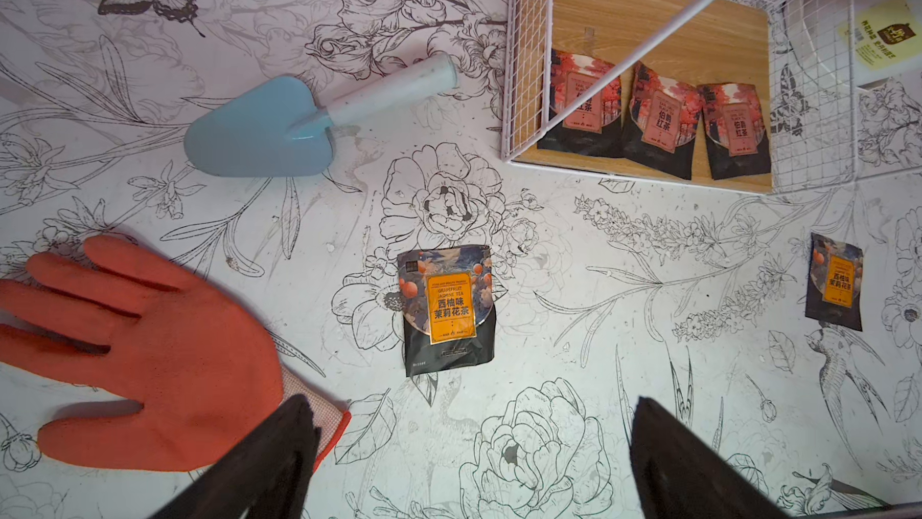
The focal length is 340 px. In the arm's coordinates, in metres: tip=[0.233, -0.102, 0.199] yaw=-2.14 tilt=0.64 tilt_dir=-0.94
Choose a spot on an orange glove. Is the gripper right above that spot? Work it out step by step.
Orange glove: at (148, 356)
Going straight down, the gripper lands at: (415, 318)
Error right in the picture: about -0.172 m
Error up in the picture: about -0.015 m
Picture right, in the arm's axes = (cos(yaw), sin(yaw)) = (cos(-2.14), sin(-2.14)) = (-0.539, -0.842)
Picture up, in the arm's axes = (-sin(yaw), cos(yaw)) = (0.842, -0.539)
Move = error right * picture right + error up * picture up = -0.172 * (-0.539, -0.842) + (-0.015) * (0.842, -0.539) = (0.080, 0.153) m
Target = tip + move = (0.233, -0.102) + (0.080, 0.153) = (0.313, 0.051) m
Length of the move = sqrt(0.080^2 + 0.153^2) = 0.173 m
Lined up (within 0.02 m)? 0.173 >= 0.02, so no
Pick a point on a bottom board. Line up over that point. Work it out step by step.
Bottom board: at (638, 15)
Going straight down, the gripper lands at: (415, 318)
Error right in the picture: about 0.211 m
Error up in the picture: about 0.267 m
Picture right, in the arm's axes = (cos(yaw), sin(yaw)) = (cos(-2.14), sin(-2.14)) = (-0.539, -0.842)
Picture up, in the arm's axes = (-sin(yaw), cos(yaw)) = (0.842, -0.539)
Move = error right * picture right + error up * picture up = 0.211 * (-0.539, -0.842) + 0.267 * (0.842, -0.539) = (0.111, -0.322) m
Target = tip + move = (0.233, -0.102) + (0.111, -0.322) = (0.344, -0.424) m
Length of the move = sqrt(0.111^2 + (-0.322)^2) = 0.341 m
Lined up before moving (within 0.02 m)? 0.341 >= 0.02, so no
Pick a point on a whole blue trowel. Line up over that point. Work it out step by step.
Whole blue trowel: at (266, 132)
Going straight down, the gripper lands at: (415, 318)
Error right in the picture: about -0.113 m
Error up in the picture: about 0.132 m
Picture right, in the arm's axes = (cos(yaw), sin(yaw)) = (cos(-2.14), sin(-2.14)) = (-0.539, -0.842)
Picture up, in the arm's axes = (-sin(yaw), cos(yaw)) = (0.842, -0.539)
Move = error right * picture right + error up * picture up = -0.113 * (-0.539, -0.842) + 0.132 * (0.842, -0.539) = (0.172, 0.024) m
Target = tip + move = (0.233, -0.102) + (0.172, 0.024) = (0.405, -0.078) m
Length of the move = sqrt(0.172^2 + 0.024^2) = 0.174 m
Lined up before moving (within 0.02 m)? 0.174 >= 0.02, so no
